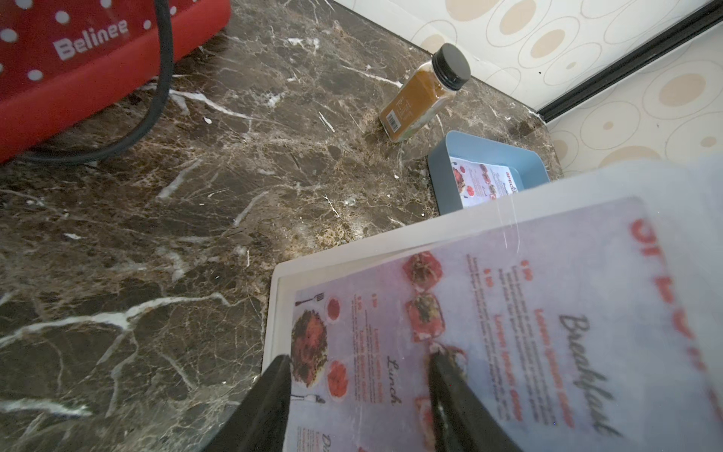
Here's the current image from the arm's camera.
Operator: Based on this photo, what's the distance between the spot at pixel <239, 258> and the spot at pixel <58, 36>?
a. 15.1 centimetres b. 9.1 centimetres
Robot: a
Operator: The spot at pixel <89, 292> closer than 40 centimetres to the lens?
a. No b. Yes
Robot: b
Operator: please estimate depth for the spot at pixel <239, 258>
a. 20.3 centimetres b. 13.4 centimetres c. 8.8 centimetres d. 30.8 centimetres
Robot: a
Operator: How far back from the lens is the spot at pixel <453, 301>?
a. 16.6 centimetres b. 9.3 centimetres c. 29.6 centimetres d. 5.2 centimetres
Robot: b
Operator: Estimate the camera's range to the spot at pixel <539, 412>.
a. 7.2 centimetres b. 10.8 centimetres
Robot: a
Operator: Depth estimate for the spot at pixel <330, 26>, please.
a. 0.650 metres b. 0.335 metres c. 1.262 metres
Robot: b
